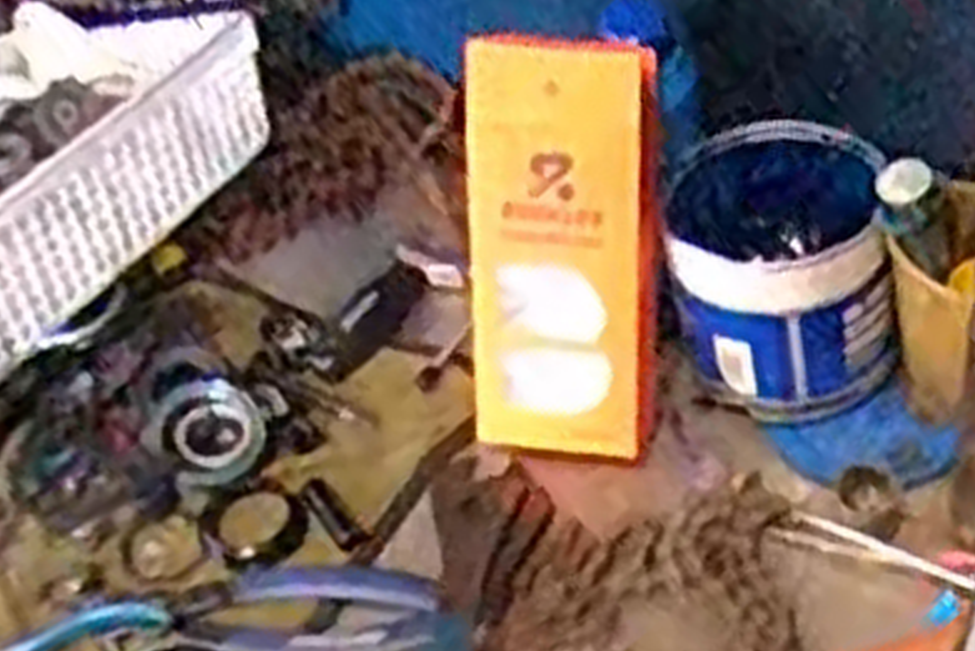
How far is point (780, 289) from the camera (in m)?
0.703
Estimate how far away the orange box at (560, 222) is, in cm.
72.0
